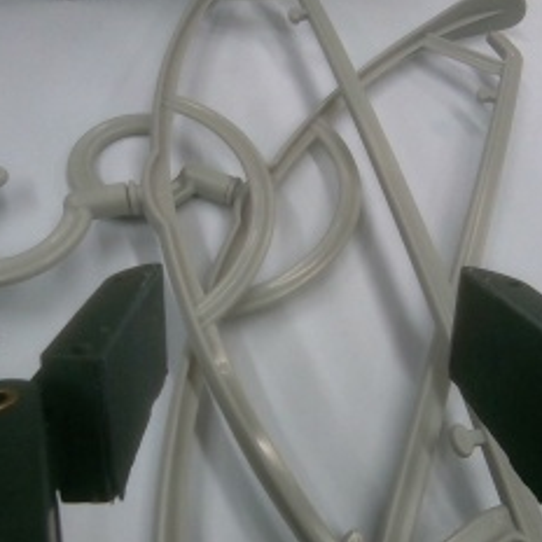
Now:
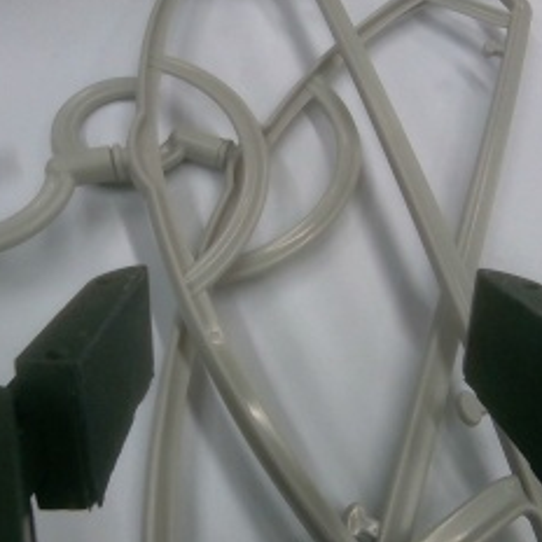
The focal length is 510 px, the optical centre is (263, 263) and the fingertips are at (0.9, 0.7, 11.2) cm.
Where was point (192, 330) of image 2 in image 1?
[201, 360]
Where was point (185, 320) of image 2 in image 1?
[194, 350]
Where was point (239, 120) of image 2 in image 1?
[246, 158]
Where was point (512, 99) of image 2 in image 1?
[505, 141]
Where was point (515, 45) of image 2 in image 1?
[507, 91]
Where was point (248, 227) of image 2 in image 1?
[255, 262]
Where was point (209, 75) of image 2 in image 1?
[217, 115]
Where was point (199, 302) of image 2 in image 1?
[208, 334]
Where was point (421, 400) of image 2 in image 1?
[416, 431]
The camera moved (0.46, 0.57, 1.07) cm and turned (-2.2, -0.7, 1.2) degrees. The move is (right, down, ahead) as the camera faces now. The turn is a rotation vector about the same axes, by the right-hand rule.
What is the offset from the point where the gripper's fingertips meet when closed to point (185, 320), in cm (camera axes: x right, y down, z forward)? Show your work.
Same point in image 1: (194, 350)
Lens distortion: small
Without the rotation = (194, 350) rotated by (2.2, 0.7, -1.2) degrees = (202, 331)
Disparity in x = 202 - 185 = 17 px
Pixels from centre = 202 - 263 = -61 px
Depth = (focal length * move right - pixels from centre * move ahead) / disparity = (510 * 0.46 - (-61) * 1.07) / 17 = (234.6 - (-65.27)) / 17 = 299.87 / 17 = 17.6 cm
Right of the camera = (x - centre x) * depth / focal length = (185 - 263) * 17.6 / 510 = -2.7 cm
Down from the camera = (y - centre y) * depth / focal length = (320 - 263) * 17.6 / 510 = 2.0 cm
From the fingertips = (right, down, depth) - fingertips = (-2.7, 2.0, 17.6) - (0.9, 0.7, 11.2) = (-3.6, 1.3, 6.4) cm
Between the fingers? no
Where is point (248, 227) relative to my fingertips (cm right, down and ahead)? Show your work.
Same point in image 1: (255, 262)
Lens distortion: small
Without the rotation = (255, 262) rotated by (2.2, 0.7, -1.2) degrees = (261, 243)
Disparity in y = 243 - 227 = 16 px
Pixels from centre = 243 - 263 = -20 px
Depth = (focal length * move down - pixels from centre * move ahead) / disparity = (510 * 0.57 - (-20) * 1.07) / 16 = (290.7 - (-21.4)) / 16 = 312.1 / 16 = 19.5 cm
Right of the camera = (x - centre x) * depth / focal length = (248 - 263) * 19.5 / 510 = -0.6 cm
Down from the camera = (y - centre y) * depth / focal length = (227 - 263) * 19.5 / 510 = -1.4 cm
From the fingertips = (right, down, depth) - fingertips = (-0.6, -1.4, 19.5) - (0.9, 0.7, 11.2) = (-1.5, -2.1, 8.3) cm
Between the fingers? no
